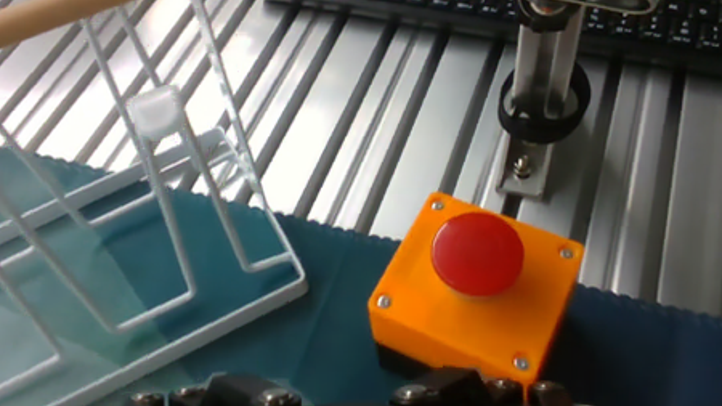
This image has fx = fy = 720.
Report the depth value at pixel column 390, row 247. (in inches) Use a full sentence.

Pixel column 390, row 247 is at a depth of 16.5 inches.

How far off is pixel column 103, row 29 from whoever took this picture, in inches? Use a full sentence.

The camera is separated from pixel column 103, row 29 by 22.0 inches.

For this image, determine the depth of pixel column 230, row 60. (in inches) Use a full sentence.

The camera sees pixel column 230, row 60 at a depth of 20.8 inches.

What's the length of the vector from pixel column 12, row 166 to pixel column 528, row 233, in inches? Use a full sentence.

The vector from pixel column 12, row 166 to pixel column 528, row 233 has a length of 13.2 inches.

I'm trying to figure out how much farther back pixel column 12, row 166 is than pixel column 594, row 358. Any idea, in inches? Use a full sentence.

Depth-wise, pixel column 12, row 166 exceeds pixel column 594, row 358 by 4.1 inches.

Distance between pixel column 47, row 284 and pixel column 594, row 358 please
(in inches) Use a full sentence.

The Euclidean distance from pixel column 47, row 284 to pixel column 594, row 358 measures 12.1 inches.

